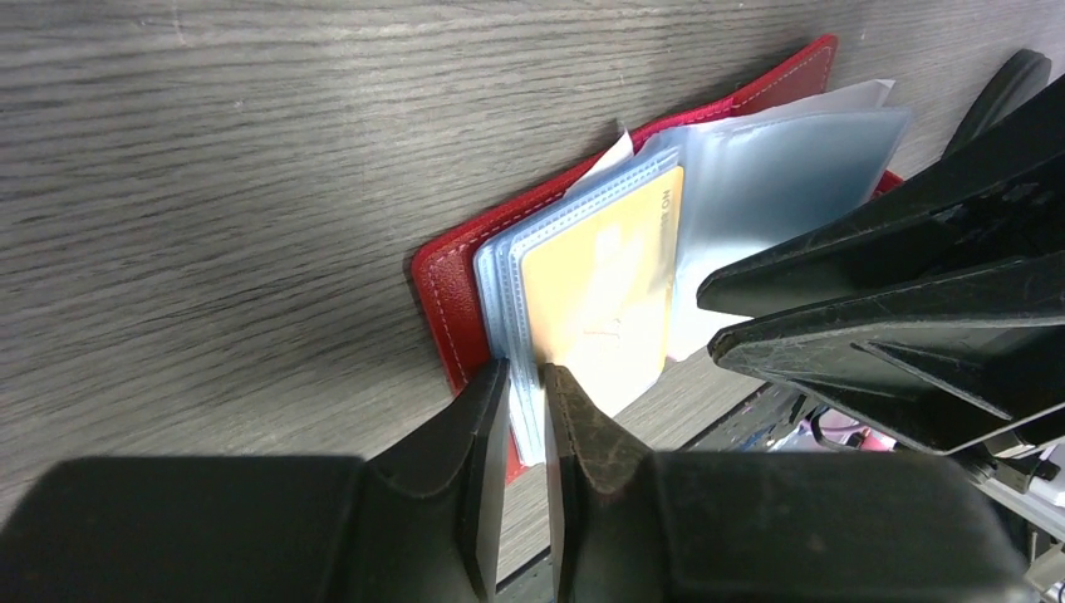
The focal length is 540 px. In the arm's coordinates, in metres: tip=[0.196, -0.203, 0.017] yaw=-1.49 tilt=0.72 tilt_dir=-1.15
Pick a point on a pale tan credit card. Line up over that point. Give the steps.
Pale tan credit card: at (597, 270)
Going straight down, the gripper lands at: (520, 369)
Offset right in the image ≈ 0.023 m
Offset up in the image ≈ 0.024 m
Image right, in the arm's axes = (cos(yaw), sin(yaw)) = (cos(-1.49), sin(-1.49)) = (0.081, -0.997)
Image up, in the arm's axes = (-sin(yaw), cos(yaw)) = (0.997, 0.081)
Move = offset right · image right + offset up · image up = 0.023 · (0.081, -0.997) + 0.024 · (0.997, 0.081) = (0.026, -0.021) m
Goal = tip + move = (0.196, -0.203) + (0.026, -0.021) = (0.222, -0.224) m
Distance to move = √(0.026² + (-0.021)²) = 0.033 m
Lined up before moving (within 0.02 m)? 0.033 ≥ 0.02, so no
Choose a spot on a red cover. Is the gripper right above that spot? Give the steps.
Red cover: at (441, 266)
Going straight down, the gripper lands at: (520, 369)
Offset right in the image ≈ -0.018 m
Offset up in the image ≈ 0.039 m
Image right, in the arm's axes = (cos(yaw), sin(yaw)) = (cos(-1.49), sin(-1.49)) = (0.081, -0.997)
Image up, in the arm's axes = (-sin(yaw), cos(yaw)) = (0.997, 0.081)
Move = offset right · image right + offset up · image up = -0.018 · (0.081, -0.997) + 0.039 · (0.997, 0.081) = (0.037, 0.021) m
Goal = tip + move = (0.196, -0.203) + (0.037, 0.021) = (0.233, -0.182) m
Distance to move = √(0.037² + 0.021²) = 0.043 m
Lined up (within 0.02 m)? 0.043 ≥ 0.02, so no
